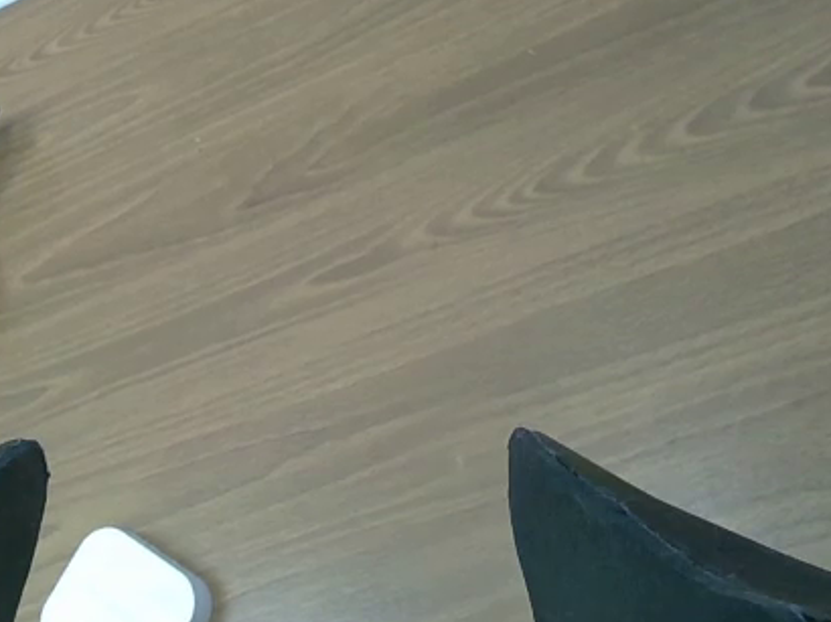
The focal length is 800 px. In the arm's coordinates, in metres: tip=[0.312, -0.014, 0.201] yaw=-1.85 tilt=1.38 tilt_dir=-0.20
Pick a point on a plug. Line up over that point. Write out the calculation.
Plug: pixel (126, 614)
Spot straight below the gripper: (462, 611)
Offset right in the picture ≈ -0.132 m
Offset up in the picture ≈ 0.005 m
Picture right, in the arm's axes = (cos(yaw), sin(yaw)) = (cos(-1.85), sin(-1.85)) = (-0.276, -0.961)
Picture up, in the arm's axes = (-sin(yaw), cos(yaw)) = (0.961, -0.276)
Move = offset right · picture right + offset up · picture up = -0.132 · (-0.276, -0.961) + 0.005 · (0.961, -0.276) = (0.041, 0.125) m
New position = tip + move = (0.312, -0.014) + (0.041, 0.125) = (0.353, 0.111) m
Distance to move = √(0.041² + 0.125²) = 0.132 m
Lined up before moving (within 0.02 m)? 0.132 ≥ 0.02, so no
